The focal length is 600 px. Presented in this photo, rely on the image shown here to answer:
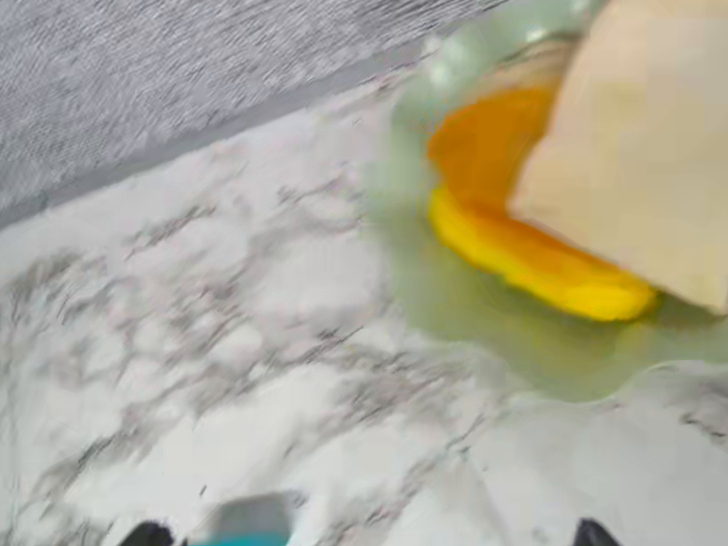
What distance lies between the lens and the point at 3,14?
0.412m

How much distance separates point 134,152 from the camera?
526 mm

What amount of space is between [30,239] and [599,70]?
1.848 feet

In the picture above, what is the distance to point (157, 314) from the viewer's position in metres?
0.478

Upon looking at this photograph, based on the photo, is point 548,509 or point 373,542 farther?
point 373,542

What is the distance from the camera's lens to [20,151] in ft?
1.719

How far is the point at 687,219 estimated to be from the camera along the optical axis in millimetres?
234

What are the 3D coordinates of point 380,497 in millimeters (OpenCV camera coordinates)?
(9, 114, 339)

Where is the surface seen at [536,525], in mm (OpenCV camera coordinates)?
(84, 113, 299)

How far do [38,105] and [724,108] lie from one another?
481mm

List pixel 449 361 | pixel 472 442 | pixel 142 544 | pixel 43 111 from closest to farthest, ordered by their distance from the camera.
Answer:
pixel 142 544 < pixel 472 442 < pixel 449 361 < pixel 43 111

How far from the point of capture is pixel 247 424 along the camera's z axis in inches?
15.71

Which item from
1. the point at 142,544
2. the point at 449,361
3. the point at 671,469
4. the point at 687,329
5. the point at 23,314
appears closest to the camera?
the point at 142,544

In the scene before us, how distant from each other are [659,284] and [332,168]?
0.895 ft

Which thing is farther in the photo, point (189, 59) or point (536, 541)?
point (189, 59)

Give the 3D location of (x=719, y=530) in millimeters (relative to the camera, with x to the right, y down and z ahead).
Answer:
(154, 103, 264)

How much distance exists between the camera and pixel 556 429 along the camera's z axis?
0.310 metres

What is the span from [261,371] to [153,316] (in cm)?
12.4

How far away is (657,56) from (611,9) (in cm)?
2.9

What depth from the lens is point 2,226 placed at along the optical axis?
614mm

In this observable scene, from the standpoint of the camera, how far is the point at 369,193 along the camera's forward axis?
0.393 meters

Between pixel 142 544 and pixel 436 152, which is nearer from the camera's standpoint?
pixel 142 544

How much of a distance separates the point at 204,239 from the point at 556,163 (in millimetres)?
320
